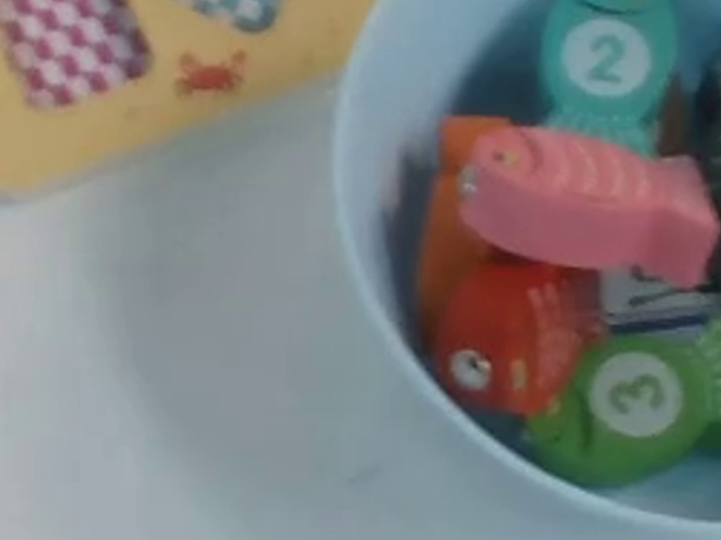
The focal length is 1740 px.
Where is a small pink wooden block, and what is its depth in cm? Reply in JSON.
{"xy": [564, 199], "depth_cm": 27.1}
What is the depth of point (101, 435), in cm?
29.7
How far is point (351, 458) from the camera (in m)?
0.300
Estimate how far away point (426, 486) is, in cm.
29.9
